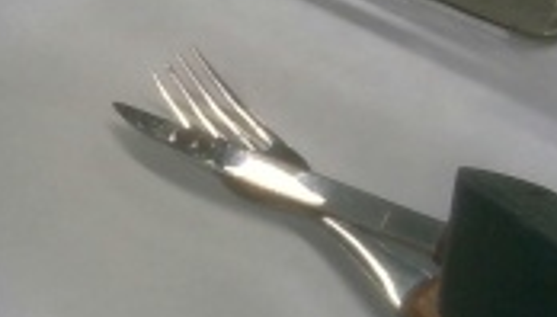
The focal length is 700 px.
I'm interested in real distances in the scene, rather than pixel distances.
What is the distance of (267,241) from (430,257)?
0.144 feet

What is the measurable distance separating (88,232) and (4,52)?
92 mm

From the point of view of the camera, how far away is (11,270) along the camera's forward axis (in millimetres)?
197

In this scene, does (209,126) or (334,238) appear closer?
(334,238)

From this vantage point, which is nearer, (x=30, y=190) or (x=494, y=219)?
(x=494, y=219)

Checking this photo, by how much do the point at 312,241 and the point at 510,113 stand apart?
7.6 cm

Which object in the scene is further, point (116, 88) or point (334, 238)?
point (116, 88)

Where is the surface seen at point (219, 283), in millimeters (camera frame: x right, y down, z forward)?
(-17, 35, 195)

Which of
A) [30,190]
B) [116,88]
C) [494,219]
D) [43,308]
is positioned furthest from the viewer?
[116,88]

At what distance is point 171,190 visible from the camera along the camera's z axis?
0.703 ft

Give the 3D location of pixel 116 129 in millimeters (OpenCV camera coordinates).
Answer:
(-55, -10, 230)

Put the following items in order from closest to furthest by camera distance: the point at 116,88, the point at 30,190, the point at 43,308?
the point at 43,308, the point at 30,190, the point at 116,88

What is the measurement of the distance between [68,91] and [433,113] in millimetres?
123

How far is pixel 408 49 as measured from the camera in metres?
0.248

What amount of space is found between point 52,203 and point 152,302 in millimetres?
49

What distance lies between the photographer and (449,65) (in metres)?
0.242

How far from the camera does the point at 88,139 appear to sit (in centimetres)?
22.7

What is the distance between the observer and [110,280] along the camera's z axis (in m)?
0.195

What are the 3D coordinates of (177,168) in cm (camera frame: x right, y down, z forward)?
(-3.3, 0.3, 21.9)

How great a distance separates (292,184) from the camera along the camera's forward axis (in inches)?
8.18

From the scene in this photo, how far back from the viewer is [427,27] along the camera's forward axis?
0.254m

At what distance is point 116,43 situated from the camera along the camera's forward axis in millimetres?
255

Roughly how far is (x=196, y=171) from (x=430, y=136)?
72 mm
